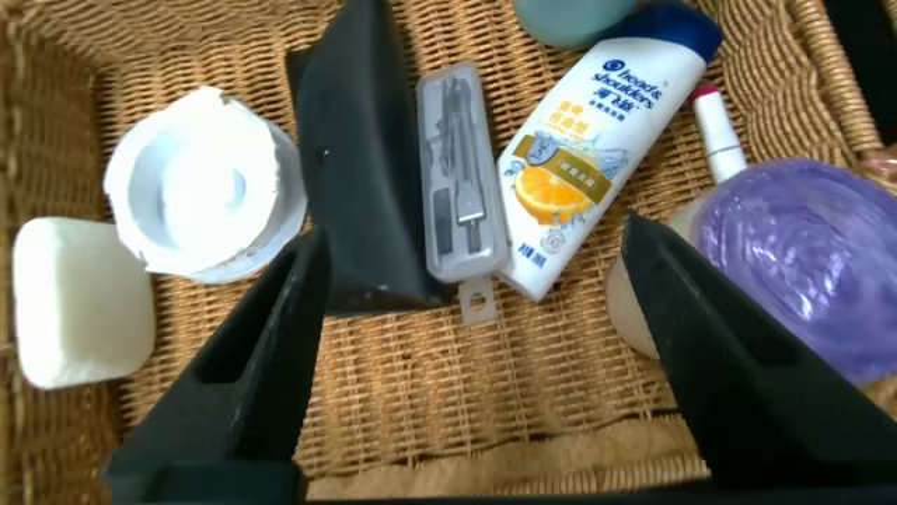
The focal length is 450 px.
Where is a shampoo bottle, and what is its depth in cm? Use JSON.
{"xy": [596, 140], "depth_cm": 21.6}
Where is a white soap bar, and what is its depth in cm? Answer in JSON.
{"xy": [77, 303], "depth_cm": 22.2}
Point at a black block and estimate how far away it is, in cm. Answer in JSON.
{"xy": [356, 167], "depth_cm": 23.9}
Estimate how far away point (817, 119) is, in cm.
19.4
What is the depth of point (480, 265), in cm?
20.7
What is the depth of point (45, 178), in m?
0.25
